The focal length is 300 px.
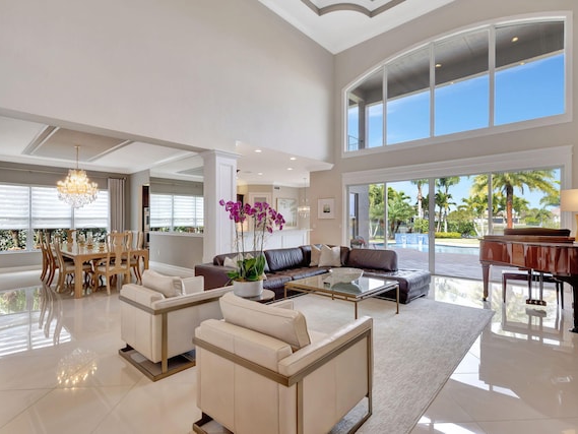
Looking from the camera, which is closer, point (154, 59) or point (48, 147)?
point (154, 59)

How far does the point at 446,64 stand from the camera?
6839 mm

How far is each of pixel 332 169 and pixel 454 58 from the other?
12.6 ft

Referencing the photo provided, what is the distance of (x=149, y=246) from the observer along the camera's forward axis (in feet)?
28.8

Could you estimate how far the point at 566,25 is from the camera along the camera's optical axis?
5.29 meters

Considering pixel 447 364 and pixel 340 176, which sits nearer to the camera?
pixel 447 364

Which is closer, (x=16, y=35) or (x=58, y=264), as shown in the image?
(x=16, y=35)

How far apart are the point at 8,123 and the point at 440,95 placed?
8429 mm

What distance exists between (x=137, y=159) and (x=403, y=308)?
727cm

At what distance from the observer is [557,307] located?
4.19m

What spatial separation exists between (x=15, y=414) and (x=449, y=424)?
9.26 feet

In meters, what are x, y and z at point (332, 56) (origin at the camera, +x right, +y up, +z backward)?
(1.24, 4.53, -8.57)

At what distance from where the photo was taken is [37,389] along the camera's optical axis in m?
2.36

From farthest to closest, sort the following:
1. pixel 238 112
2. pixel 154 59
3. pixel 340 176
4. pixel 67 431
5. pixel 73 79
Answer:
1. pixel 340 176
2. pixel 238 112
3. pixel 154 59
4. pixel 73 79
5. pixel 67 431

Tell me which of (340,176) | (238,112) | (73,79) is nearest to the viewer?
(73,79)

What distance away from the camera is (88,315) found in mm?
4164

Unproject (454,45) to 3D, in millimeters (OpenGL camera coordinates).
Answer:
(3681, 3809, -6644)

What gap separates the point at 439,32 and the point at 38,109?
7.56m

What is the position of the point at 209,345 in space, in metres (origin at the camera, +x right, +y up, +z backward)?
(-0.46, -0.74, -1.79)

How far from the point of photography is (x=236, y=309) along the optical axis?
1827 mm

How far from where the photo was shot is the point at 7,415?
6.75ft

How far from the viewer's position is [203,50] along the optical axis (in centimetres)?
551

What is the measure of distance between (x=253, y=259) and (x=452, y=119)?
6097 mm
